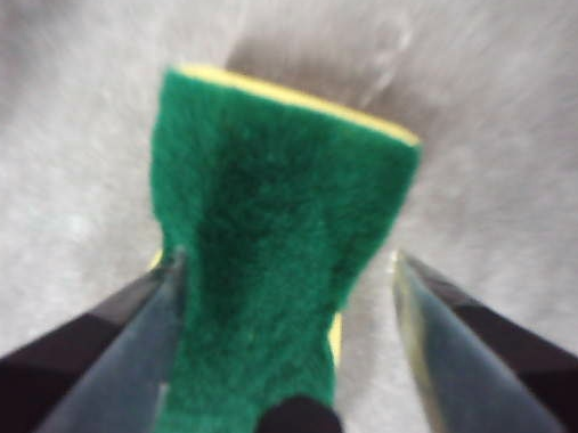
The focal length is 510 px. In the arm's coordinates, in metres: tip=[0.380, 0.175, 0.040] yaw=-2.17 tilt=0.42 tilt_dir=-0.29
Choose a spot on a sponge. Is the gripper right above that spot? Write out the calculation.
Sponge: at (278, 184)
Going straight down, the gripper lands at: (291, 265)
Error right in the image ≈ -0.003 m
Error up in the image ≈ 0.021 m
Image right, in the arm's axes = (cos(yaw), sin(yaw)) = (cos(-2.17), sin(-2.17)) = (-0.564, -0.826)
Image up, in the arm's axes = (-sin(yaw), cos(yaw)) = (0.826, -0.564)
Move = error right * image right + error up * image up = -0.003 * (-0.564, -0.826) + 0.021 * (0.826, -0.564) = (0.019, -0.009) m
Goal = tip + move = (0.380, 0.175) + (0.019, -0.009) = (0.399, 0.166) m
Length of the move = sqrt(0.019^2 + (-0.009)^2) = 0.021 m
Lined up (within 0.02 m)? 0.021 >= 0.02, so no
